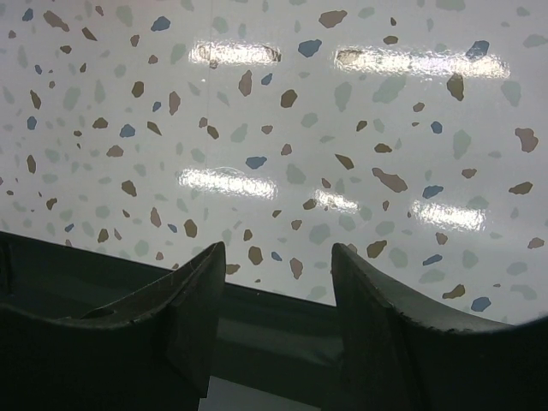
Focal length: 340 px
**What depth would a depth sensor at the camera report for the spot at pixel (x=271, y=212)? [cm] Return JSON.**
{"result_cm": 30.7}

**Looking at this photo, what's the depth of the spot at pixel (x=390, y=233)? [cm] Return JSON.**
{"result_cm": 28.3}

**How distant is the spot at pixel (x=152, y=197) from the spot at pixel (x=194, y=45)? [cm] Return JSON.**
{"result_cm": 14.8}

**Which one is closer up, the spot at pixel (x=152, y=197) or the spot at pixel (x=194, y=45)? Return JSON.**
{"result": "spot at pixel (x=194, y=45)"}

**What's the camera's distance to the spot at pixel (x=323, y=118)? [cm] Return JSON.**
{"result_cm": 27.5}

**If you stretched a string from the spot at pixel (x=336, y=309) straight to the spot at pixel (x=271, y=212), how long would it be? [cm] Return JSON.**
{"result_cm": 10.8}

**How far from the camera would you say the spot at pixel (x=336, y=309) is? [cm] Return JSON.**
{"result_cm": 31.3}

